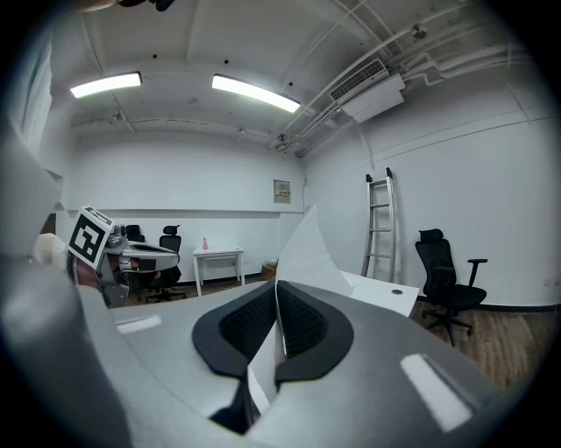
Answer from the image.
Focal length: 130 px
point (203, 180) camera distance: 2.04 meters
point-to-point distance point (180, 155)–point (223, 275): 2.29 meters
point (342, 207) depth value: 2.16 meters
